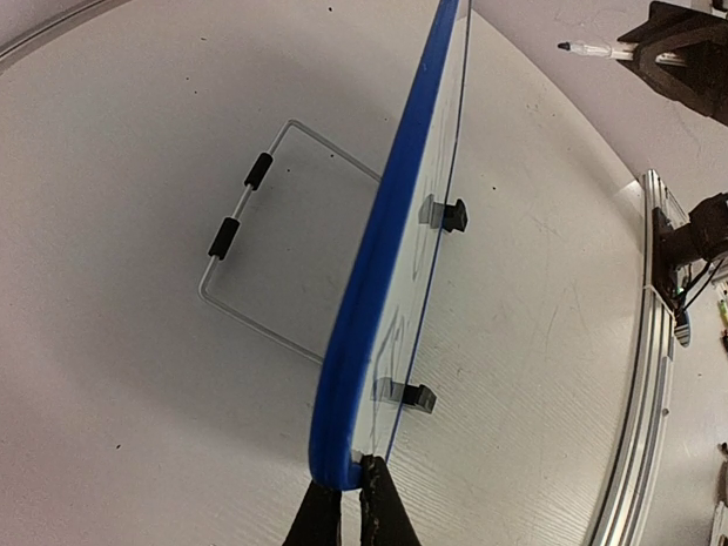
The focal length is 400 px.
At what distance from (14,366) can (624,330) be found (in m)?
0.598

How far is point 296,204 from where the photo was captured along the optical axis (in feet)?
0.944

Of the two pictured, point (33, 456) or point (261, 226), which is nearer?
point (33, 456)

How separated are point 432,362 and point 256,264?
147 millimetres

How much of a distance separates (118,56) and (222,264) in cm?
21.3

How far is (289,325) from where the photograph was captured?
256 millimetres

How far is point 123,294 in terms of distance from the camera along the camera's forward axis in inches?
8.44

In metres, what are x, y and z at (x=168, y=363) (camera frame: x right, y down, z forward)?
(-0.116, 0.054, 0.214)

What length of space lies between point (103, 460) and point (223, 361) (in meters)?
0.098

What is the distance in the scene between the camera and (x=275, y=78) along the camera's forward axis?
322 mm

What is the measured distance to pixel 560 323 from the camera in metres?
0.376

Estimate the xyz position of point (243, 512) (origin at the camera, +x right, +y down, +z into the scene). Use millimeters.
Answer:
(-71, 143, 202)

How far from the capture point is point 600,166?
55.6 centimetres

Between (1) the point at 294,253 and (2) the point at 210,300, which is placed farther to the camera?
(1) the point at 294,253

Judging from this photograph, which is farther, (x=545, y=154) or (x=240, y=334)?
(x=545, y=154)

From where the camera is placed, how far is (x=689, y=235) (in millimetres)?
474

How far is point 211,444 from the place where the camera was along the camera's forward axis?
209 millimetres

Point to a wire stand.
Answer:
(223, 238)
